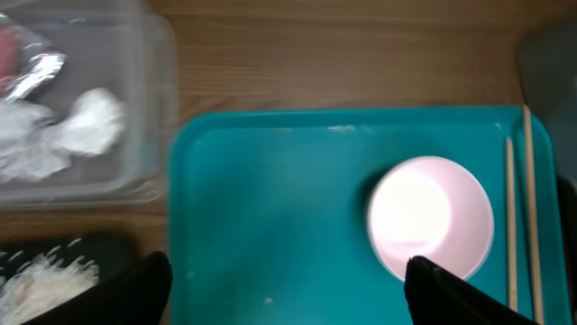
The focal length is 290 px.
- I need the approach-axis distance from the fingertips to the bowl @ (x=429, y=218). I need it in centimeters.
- Approximately 18.9 centimeters.
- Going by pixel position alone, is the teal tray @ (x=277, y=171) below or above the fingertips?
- Above.
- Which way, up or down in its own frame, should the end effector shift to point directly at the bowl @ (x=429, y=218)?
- Down.
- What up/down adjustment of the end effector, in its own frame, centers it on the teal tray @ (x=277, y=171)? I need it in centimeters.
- Down 7.1 centimeters.
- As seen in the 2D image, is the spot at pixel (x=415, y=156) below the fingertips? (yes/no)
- No.
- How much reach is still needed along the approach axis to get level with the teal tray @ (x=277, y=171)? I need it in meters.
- Approximately 0.201 meters.
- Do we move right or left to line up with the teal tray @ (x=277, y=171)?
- Left.
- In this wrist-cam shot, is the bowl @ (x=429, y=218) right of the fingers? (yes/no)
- Yes.
